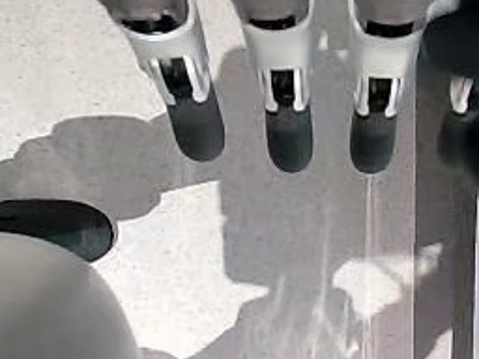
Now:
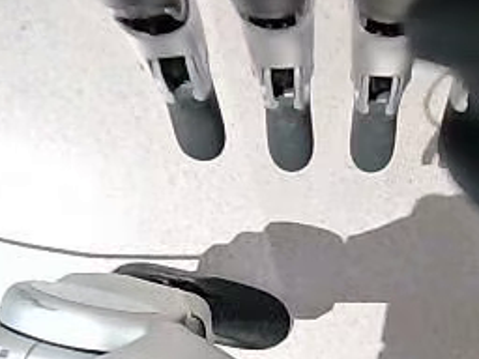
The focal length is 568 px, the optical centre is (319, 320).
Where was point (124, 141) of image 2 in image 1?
out of view
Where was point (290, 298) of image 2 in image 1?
[103, 199]
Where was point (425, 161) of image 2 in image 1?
hidden
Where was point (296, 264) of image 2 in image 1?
[96, 161]
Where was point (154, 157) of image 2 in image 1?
out of view
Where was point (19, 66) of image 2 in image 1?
out of view
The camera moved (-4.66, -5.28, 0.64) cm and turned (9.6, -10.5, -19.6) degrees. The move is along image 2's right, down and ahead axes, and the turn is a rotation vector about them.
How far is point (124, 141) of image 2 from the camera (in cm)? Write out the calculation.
Match in image 1: out of view, so can't triangulate
Estimated depth ≈ 61.8 cm
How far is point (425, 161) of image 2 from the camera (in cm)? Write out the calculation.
Match in image 1: hidden, so can't triangulate
Estimated depth ≈ 69.0 cm
